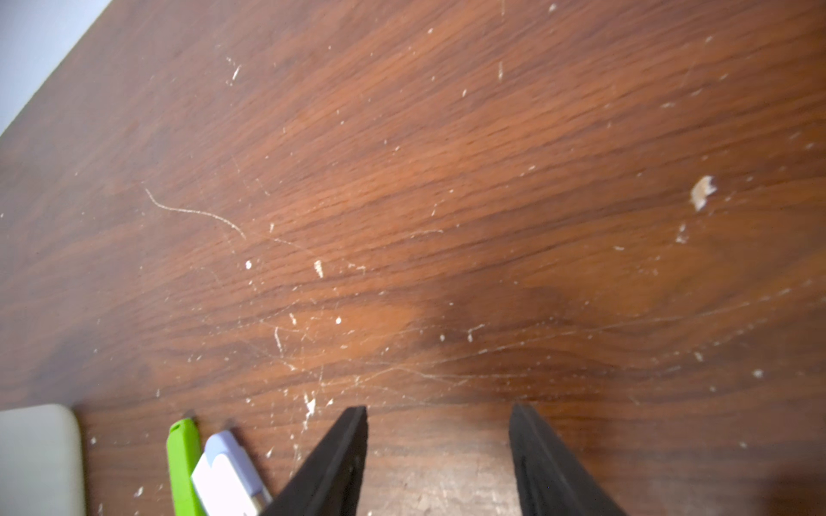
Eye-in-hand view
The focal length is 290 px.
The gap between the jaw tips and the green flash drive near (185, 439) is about 7.2 inches.
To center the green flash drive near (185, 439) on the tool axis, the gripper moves 6.1 inches left and 3.4 inches down.
